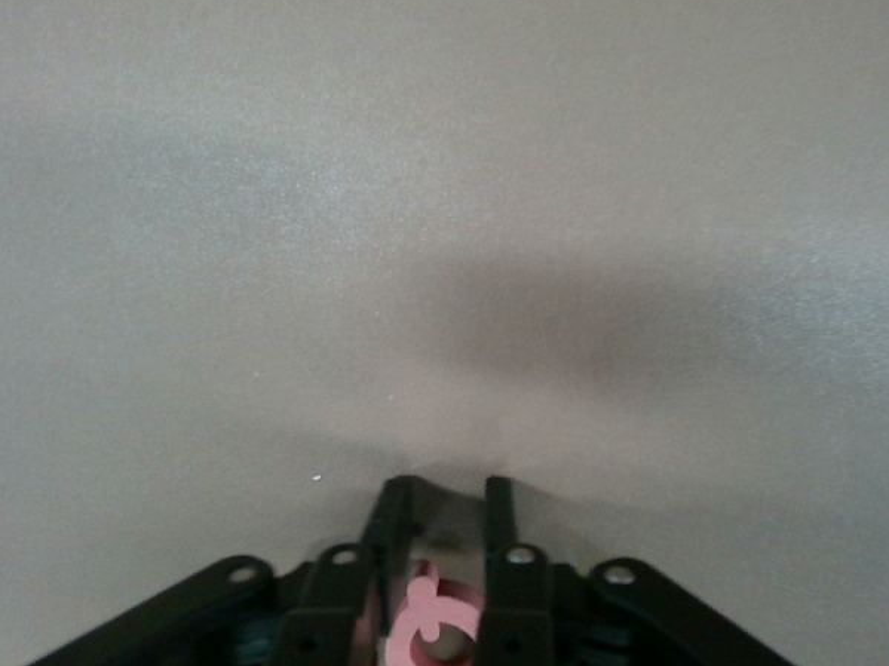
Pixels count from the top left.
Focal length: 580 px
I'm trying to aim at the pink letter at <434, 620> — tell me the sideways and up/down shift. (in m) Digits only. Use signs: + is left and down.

0.002, 0.019

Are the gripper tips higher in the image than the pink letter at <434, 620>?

yes

